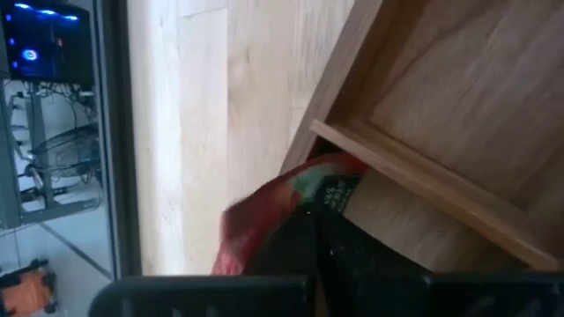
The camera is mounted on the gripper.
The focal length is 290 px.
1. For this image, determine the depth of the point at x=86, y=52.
The point at x=86, y=52 sits about 72.5 inches away.
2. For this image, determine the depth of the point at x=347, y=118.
The point at x=347, y=118 sits about 5.1 inches away.
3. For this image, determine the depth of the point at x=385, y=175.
The point at x=385, y=175 sits about 4.7 inches away.
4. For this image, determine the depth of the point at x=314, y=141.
The point at x=314, y=141 sits about 5.1 inches away.
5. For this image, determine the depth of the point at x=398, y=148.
The point at x=398, y=148 sits about 4.6 inches away.
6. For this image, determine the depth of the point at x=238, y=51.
The point at x=238, y=51 sits about 6.5 inches away.
